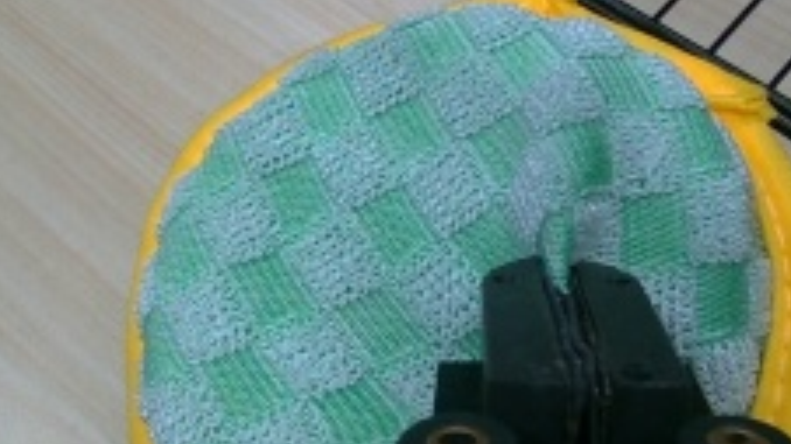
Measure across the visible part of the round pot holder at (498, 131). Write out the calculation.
Real size ~ 12.3 cm
Edges: (135, 289), (783, 153)
Size in the image = sqrt((783 - 135)**2 + (289 - 153)**2) = 662 px
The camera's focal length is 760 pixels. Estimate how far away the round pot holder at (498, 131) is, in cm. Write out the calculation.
Depth = focal length * real size / size in the image = 760 * 12.3 / 662 = 14.1 cm
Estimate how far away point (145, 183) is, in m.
0.225
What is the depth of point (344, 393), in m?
0.119
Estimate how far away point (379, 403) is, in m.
0.117
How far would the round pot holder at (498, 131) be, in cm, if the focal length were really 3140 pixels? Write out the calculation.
Depth = focal length * real size / size in the image = 3140 * 12.3 / 662 = 58.3 cm
